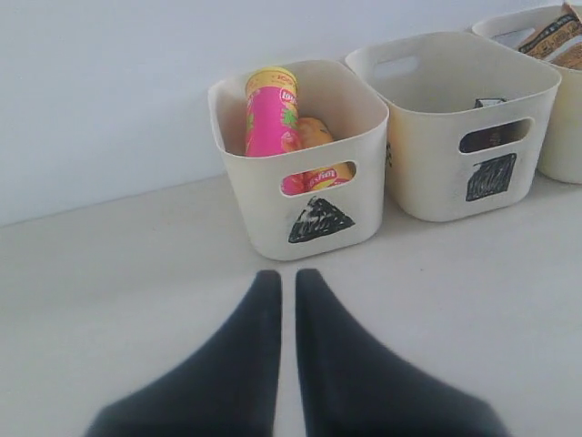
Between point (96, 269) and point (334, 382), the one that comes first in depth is point (334, 382).
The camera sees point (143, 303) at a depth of 47.5cm.
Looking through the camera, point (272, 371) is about 7.2cm away.
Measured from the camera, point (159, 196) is 65.5cm away.
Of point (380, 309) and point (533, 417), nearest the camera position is point (533, 417).
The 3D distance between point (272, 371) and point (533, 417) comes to 33.1cm.
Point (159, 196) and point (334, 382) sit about 62.3cm from each other.
